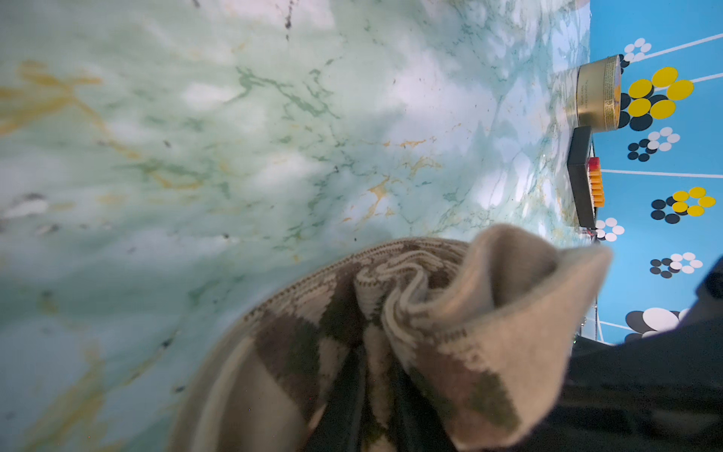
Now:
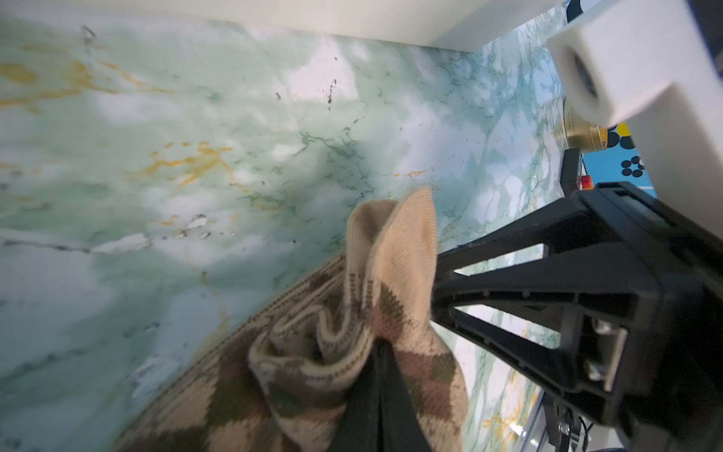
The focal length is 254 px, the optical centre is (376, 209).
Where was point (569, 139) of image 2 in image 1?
[580, 116]
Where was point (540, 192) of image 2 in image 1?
[547, 173]
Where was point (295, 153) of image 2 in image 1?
[228, 100]
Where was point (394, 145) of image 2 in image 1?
[384, 104]
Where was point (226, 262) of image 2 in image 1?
[94, 273]
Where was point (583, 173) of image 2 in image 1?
[591, 154]
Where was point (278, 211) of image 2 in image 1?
[196, 190]
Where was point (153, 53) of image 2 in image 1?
out of view
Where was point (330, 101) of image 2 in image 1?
[289, 25]
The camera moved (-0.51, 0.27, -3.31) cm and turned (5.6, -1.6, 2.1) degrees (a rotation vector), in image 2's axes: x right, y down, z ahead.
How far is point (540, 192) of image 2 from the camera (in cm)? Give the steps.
Match in image 1: (547, 173)
Lens distortion: small
Corrected for the turn = (547, 173) rotated by (-5.6, 1.6, -2.1) degrees = (555, 191)
Shift in x = 555 - 540 = 15 px
Pixels from centre = 555 - 376 = 179 px
Depth = (focal length · move right - pixels from centre · move ahead) / shift = (254 · (-0.51) - 179 · (-3.31)) / 15 = (-129.54 - (-592.49)) / 15 = 462.95 / 15 = 30.9 cm
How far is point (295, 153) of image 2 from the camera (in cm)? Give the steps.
Match in image 1: (228, 100)
Lens distortion: small
Corrected for the turn = (228, 100) rotated by (-5.6, 1.6, -2.1) degrees = (239, 135)
Shift in x = 239 - 295 = -56 px
Pixels from centre = 239 - 376 = -137 px
Depth = (focal length · move right - pixels from centre · move ahead) / shift = (254 · (-0.51) - (-137) · (-3.31)) / (-56) = (-129.54 - 453.47) / (-56) = -583.01 / (-56) = 10.4 cm
